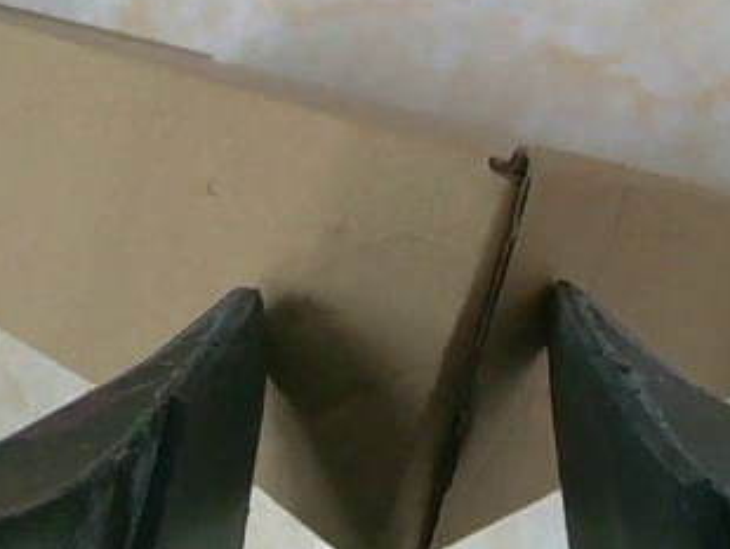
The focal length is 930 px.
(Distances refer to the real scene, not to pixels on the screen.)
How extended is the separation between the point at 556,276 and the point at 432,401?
3.1 centimetres

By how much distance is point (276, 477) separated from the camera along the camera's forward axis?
0.149 m

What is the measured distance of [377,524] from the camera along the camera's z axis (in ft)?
0.450

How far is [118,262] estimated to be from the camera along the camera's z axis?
175 millimetres

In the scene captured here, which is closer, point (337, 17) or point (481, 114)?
point (481, 114)

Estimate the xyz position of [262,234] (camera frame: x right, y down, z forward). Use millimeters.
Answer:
(-17, -7, 154)

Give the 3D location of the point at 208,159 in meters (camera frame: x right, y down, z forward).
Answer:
(-0.027, -0.020, 0.163)

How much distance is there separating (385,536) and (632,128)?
218 millimetres

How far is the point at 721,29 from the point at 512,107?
8.1cm

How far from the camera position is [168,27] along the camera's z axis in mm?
452

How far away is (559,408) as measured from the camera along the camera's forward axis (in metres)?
0.140

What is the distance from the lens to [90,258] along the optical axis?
0.180 metres

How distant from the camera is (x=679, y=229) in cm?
19.3

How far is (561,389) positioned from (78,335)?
9.4cm

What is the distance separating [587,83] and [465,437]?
22.1 cm

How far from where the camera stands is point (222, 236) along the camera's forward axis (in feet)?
0.525

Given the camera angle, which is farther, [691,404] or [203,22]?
[203,22]

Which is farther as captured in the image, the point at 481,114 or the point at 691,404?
the point at 481,114

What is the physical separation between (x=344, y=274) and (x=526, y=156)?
0.110 ft

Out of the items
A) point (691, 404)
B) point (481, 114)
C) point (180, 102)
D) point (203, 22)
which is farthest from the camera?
point (203, 22)

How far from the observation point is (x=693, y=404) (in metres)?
0.098

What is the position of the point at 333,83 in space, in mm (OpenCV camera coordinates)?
(-13, -81, 390)

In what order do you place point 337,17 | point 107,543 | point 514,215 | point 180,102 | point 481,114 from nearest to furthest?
point 107,543 → point 514,215 → point 180,102 → point 481,114 → point 337,17
